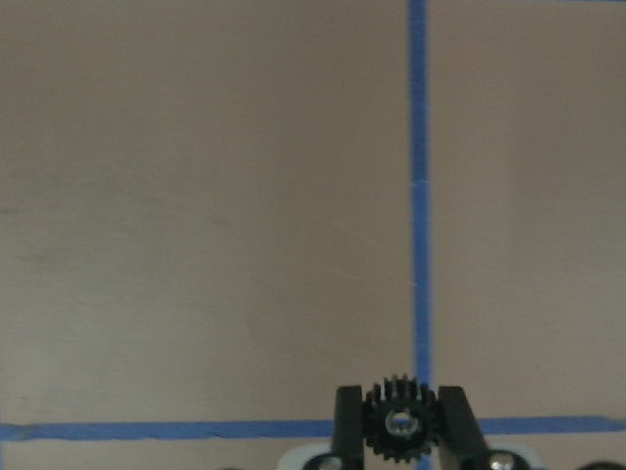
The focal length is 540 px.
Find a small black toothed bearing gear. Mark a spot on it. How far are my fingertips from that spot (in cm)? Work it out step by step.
Where the fingertips would meet: pixel (399, 419), depth ≈ 16.0 cm
Small black toothed bearing gear: pixel (399, 408), depth ≈ 14.0 cm
Ahead = object depth - fingertip depth = 14.0 - 16.0 = -2.0 cm
Right of the fingertips ≈ -0.1 cm
Down from the fingertips ≈ -1.0 cm
Total distance = sqrt(ahead^2 + right^2 + down^2) = sqrt((-2.0)^2 + (-0.1)^2 + (-1.0)^2) = 2.2 cm
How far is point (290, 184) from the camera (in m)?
0.290
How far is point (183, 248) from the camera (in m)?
0.290
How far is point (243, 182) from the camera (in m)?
0.289
